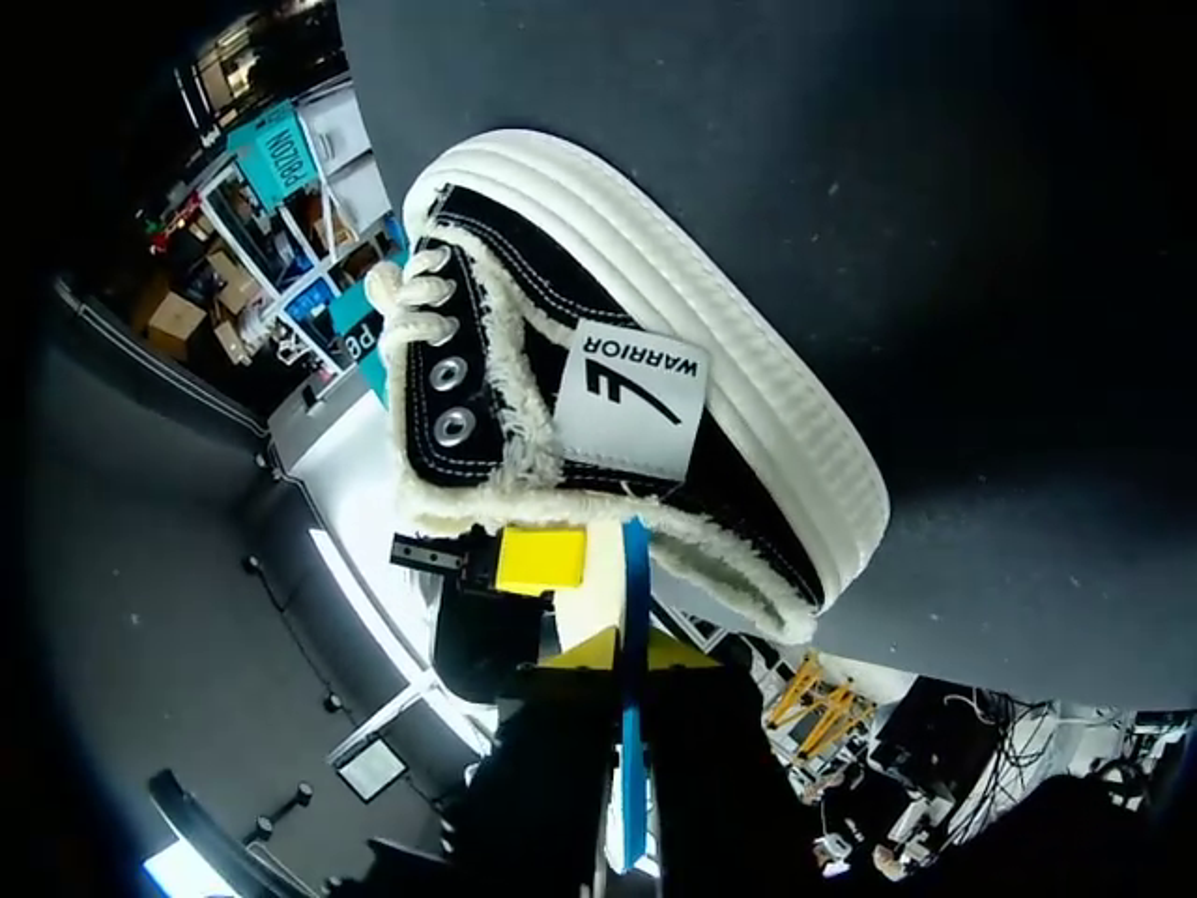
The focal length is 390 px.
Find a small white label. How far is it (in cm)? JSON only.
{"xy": [633, 384], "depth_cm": 9.7}
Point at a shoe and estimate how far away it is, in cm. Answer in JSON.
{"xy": [537, 244], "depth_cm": 10.1}
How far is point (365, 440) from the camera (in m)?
2.992
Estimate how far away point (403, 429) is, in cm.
9.6
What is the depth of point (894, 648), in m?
0.152
